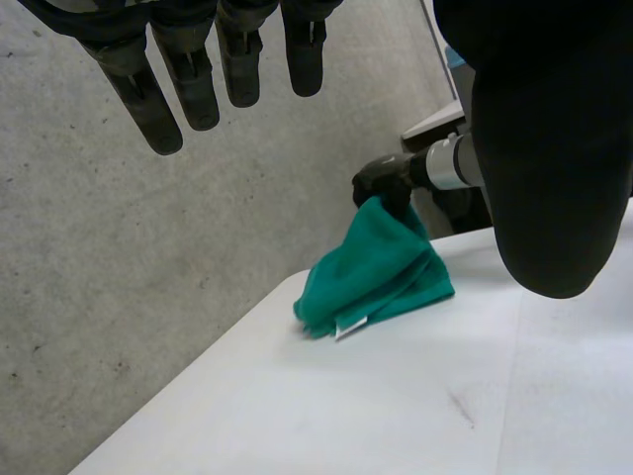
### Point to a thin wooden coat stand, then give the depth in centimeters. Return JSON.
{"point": null, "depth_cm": null}

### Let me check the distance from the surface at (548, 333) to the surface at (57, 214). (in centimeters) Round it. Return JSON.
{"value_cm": 66}

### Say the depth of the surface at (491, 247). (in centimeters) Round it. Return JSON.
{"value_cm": 59}

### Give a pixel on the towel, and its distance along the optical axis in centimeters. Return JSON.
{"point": [380, 276], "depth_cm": 53}

